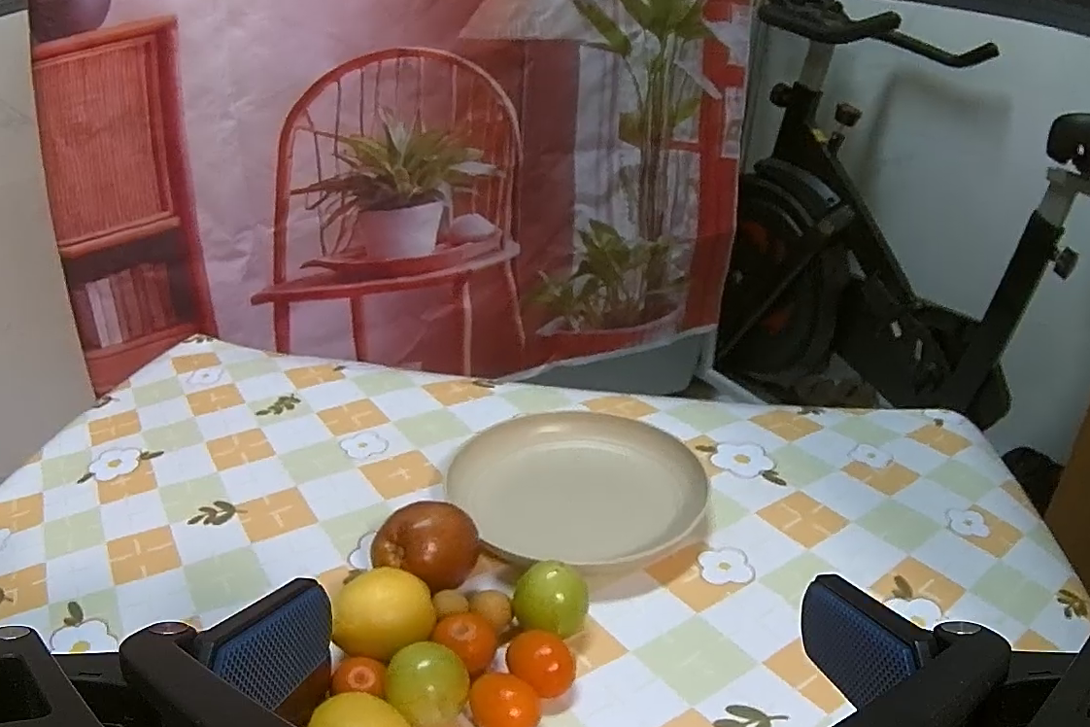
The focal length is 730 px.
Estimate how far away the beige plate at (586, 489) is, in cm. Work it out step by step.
True size: about 19.5 cm
Edge pixels: (447, 471), (706, 508)
Apparent size = sqrt((706 - 447)^2 + (508 - 471)^2) = 262 px
Distance = focal length * true size / apparent size = 730 * 19.5 / 262 = 54.3 cm
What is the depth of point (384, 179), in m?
1.044
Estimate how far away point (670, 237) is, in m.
1.393
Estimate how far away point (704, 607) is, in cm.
45.1
